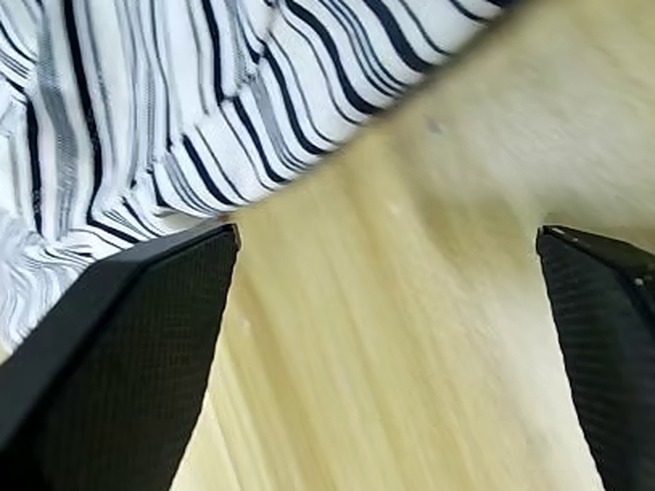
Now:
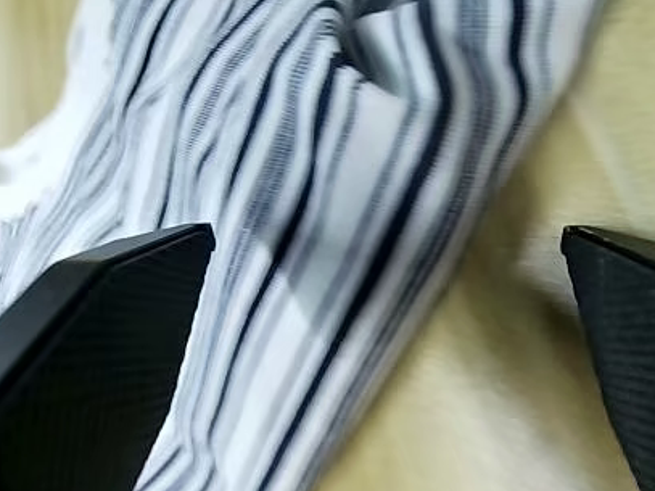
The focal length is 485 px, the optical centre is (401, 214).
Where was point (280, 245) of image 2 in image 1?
moved
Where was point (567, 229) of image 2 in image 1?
on the gripper
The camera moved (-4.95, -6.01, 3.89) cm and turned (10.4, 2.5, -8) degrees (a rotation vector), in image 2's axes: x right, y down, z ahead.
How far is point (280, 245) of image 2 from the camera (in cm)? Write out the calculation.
Same point in image 1: it moved, so can't triangulate
Depth ≈ 11.5 cm
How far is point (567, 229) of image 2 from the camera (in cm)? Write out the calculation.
Same point in image 1: it moves with the camera, so can't triangulate
Depth ≈ 9.5 cm
